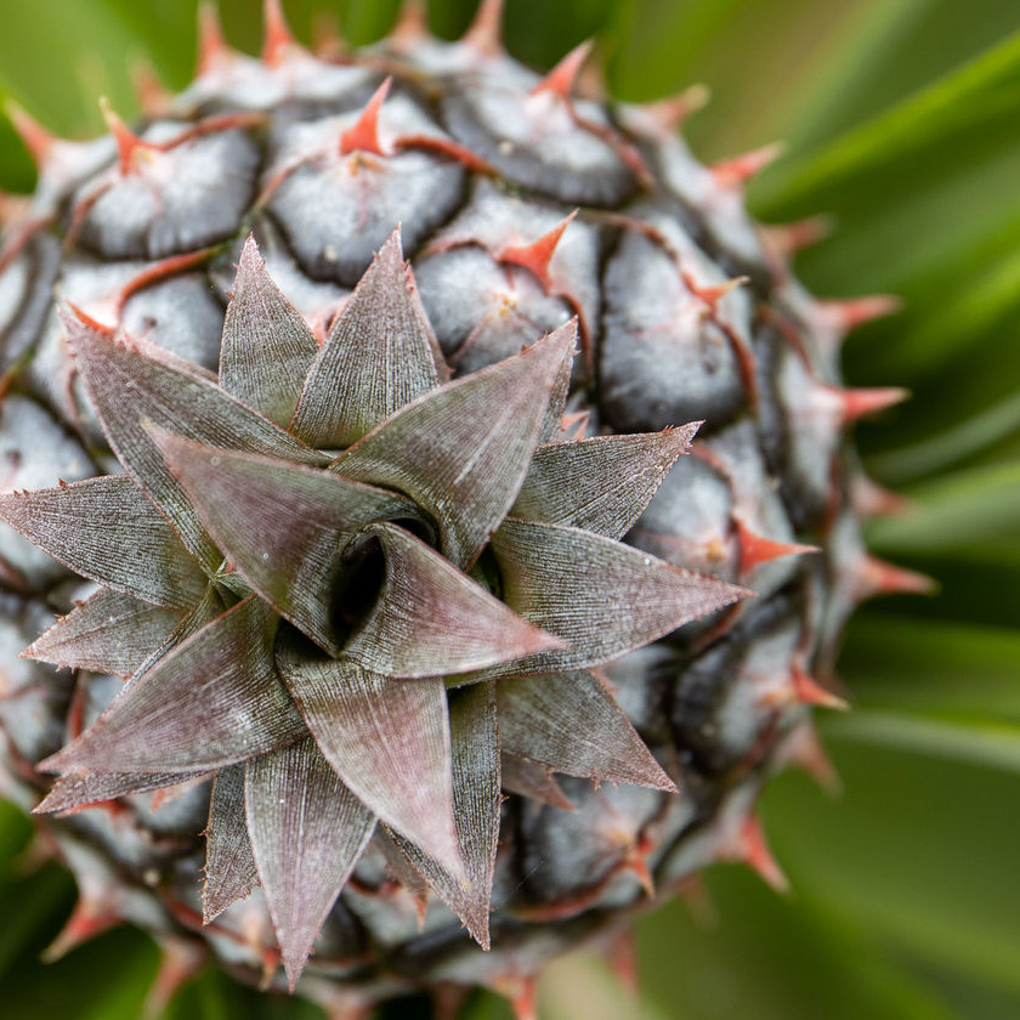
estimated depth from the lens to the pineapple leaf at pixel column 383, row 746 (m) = 0.152
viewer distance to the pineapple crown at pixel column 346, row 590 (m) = 0.163
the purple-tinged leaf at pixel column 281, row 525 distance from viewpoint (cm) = 14.9
